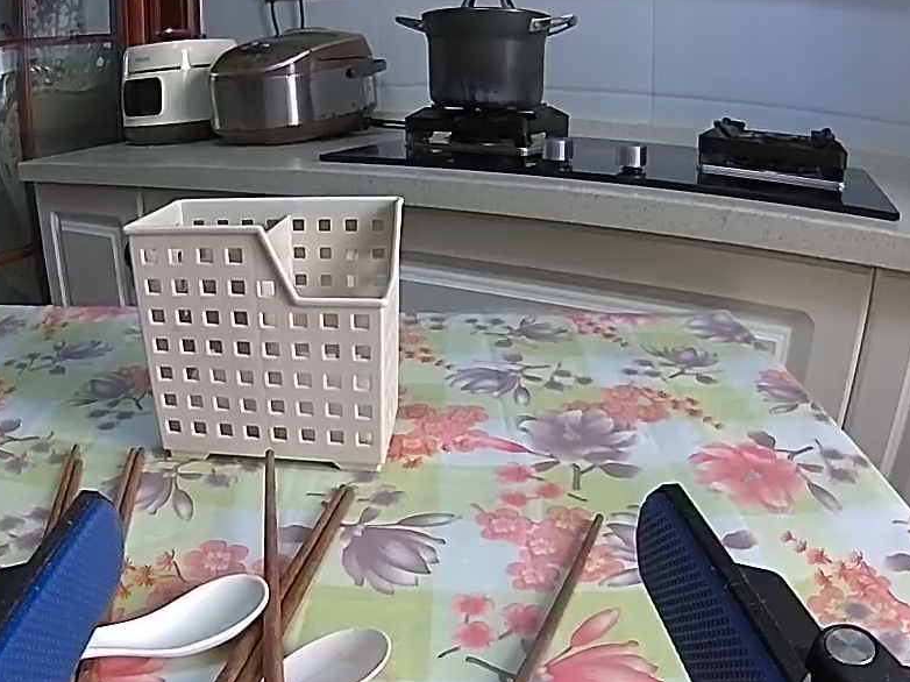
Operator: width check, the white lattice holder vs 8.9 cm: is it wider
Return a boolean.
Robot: True
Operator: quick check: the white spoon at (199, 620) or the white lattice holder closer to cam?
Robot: white spoon
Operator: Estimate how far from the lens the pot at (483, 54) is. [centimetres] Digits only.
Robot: 103.7
